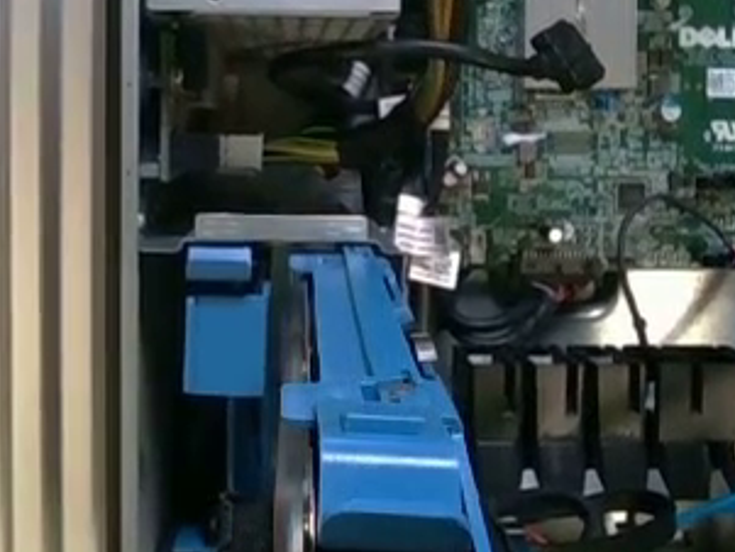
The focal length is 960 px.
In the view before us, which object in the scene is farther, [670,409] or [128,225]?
[670,409]

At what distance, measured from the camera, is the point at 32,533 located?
1.374 feet

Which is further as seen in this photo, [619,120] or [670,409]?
[619,120]

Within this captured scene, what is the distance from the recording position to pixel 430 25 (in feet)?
0.999

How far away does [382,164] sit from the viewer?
35.1 cm

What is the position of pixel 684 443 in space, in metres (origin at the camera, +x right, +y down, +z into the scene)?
(0.103, 0.054, 0.332)

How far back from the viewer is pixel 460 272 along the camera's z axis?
39.8 centimetres

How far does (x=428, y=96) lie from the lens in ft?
1.019

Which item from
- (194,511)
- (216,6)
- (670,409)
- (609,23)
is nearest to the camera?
(216,6)

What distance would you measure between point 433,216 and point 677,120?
0.125 metres

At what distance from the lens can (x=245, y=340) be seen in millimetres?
252

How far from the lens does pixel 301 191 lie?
314 mm

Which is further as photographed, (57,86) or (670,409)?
(57,86)

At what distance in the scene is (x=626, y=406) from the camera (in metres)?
0.329

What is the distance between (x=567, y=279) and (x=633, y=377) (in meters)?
0.075

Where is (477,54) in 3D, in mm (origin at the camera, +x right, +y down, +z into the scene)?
(33, -68, 291)

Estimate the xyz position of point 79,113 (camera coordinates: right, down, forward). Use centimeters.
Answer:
(-12.2, -6.9, 39.3)

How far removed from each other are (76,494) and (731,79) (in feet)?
1.060

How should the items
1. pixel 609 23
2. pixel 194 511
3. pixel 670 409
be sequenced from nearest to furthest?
pixel 194 511 < pixel 670 409 < pixel 609 23

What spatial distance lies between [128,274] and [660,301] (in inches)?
10.26

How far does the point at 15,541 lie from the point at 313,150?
0.762 feet

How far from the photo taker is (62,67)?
1.278ft

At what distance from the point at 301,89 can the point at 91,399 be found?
0.532ft
